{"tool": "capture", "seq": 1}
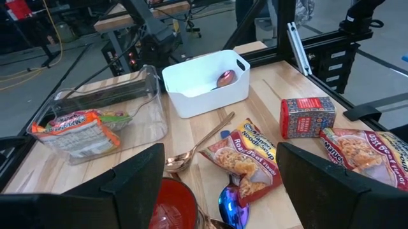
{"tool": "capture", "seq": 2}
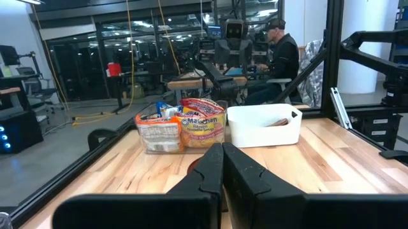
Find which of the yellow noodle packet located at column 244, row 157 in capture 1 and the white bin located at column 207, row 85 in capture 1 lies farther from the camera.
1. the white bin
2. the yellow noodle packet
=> 1
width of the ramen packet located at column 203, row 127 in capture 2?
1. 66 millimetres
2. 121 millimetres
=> 2
